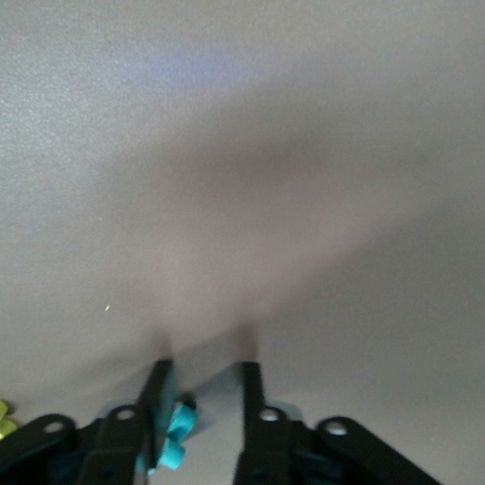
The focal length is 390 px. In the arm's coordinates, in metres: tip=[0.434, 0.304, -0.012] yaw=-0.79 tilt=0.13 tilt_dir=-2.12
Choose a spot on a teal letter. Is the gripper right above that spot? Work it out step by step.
Teal letter: at (176, 435)
Spot straight below the gripper: (210, 386)
Offset right in the picture ≈ -0.014 m
Offset up in the picture ≈ -0.014 m
Picture right, in the arm's axes = (cos(yaw), sin(yaw)) = (cos(-0.79), sin(-0.79)) = (0.704, -0.710)
Picture up, in the arm's axes = (-sin(yaw), cos(yaw)) = (0.710, 0.704)
Move = offset right × picture right + offset up × picture up = -0.014 × (0.704, -0.710) + (-0.014) × (0.710, 0.704) = (-0.020, 0.000) m
Target = tip + move = (0.434, 0.304) + (-0.020, 0.000) = (0.414, 0.304) m
Length of the move = √((-0.020)² + 0.000²) = 0.02000 m
Lined up (within 0.02 m)? 0.02000 ≥ 0.02, so no
